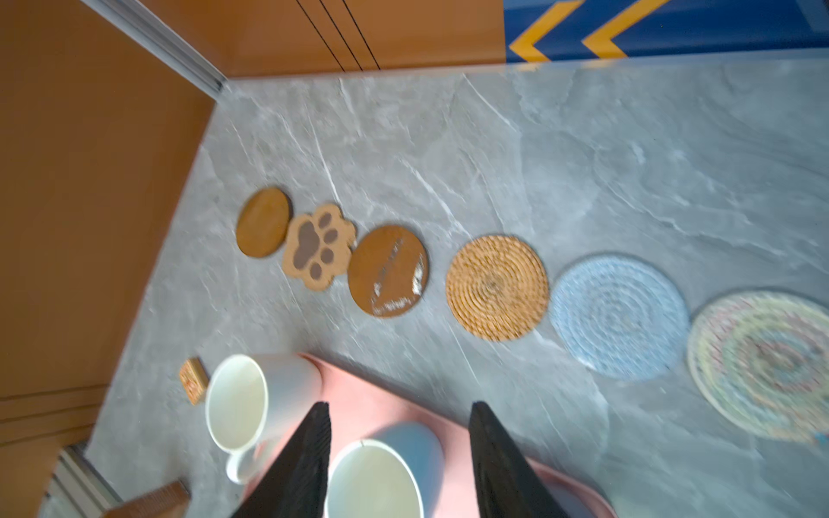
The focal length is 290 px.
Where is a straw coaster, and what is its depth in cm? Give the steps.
Location: (496, 277)
Opposite edges: (446, 288), (548, 288)
Apparent size = 548 - 446 = 102 px
Physical size ≈ 10.6 cm
Distance = focal length * physical size / apparent size = 290 * 10.6 / 102 = 30.1 cm
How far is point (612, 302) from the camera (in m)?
0.273
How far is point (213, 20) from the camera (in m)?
0.485
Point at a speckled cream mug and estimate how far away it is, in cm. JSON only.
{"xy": [280, 393], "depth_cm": 29.1}
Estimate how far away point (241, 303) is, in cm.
45.4
